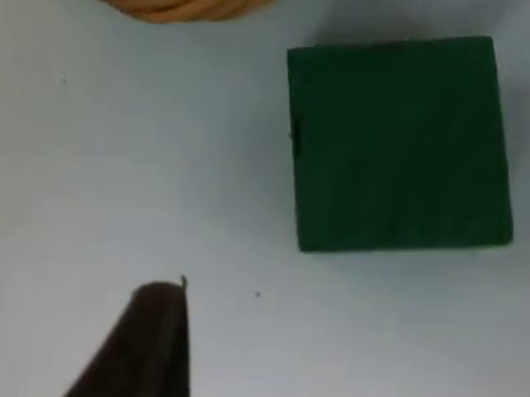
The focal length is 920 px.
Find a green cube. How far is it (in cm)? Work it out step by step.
Location: (397, 125)
Opposite edges: (294, 153), (503, 140)
Span in pixels = sqrt((503 - 294)^2 + (153 - 140)^2) = 209 px
True span ≈ 4.8 cm
Depth = focal length * true span / span in pixels = 920 * 4.8 / 209 = 21.1 cm
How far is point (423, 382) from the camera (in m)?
0.250
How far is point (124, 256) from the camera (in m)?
0.266
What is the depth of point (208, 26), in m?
0.276
